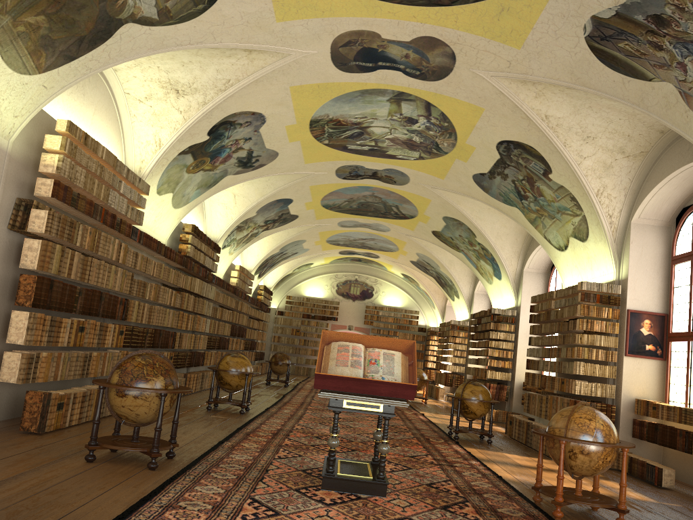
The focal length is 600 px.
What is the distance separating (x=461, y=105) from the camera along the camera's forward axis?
13.1 metres

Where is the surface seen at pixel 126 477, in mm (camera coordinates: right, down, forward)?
(-2542, 2371, 6945)

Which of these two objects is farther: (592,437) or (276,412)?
(276,412)

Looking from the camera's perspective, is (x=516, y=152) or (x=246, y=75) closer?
(x=246, y=75)

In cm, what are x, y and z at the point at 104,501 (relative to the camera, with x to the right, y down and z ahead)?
(-237, 225, 589)

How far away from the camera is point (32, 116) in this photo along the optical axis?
29.5 ft

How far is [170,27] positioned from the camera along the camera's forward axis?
959 cm

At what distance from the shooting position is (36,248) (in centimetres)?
908

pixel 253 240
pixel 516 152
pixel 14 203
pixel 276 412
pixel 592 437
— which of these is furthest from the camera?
pixel 253 240

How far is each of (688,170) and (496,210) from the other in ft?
27.2

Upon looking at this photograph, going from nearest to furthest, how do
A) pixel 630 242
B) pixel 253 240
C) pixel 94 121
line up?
pixel 94 121, pixel 630 242, pixel 253 240

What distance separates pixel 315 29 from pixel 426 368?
29.8m

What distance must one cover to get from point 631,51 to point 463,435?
9.73m

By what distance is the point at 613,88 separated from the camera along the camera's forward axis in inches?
391

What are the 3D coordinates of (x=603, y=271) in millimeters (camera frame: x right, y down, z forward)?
(5989, -19, 13991)

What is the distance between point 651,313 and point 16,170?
1237 centimetres

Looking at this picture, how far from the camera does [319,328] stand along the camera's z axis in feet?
126

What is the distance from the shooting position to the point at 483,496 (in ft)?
26.4

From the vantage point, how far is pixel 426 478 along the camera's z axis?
8825 mm

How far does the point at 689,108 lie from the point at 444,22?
4.11 meters

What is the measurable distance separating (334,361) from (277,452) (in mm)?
2867

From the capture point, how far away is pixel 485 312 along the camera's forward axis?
2199 centimetres

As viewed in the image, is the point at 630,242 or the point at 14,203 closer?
the point at 14,203
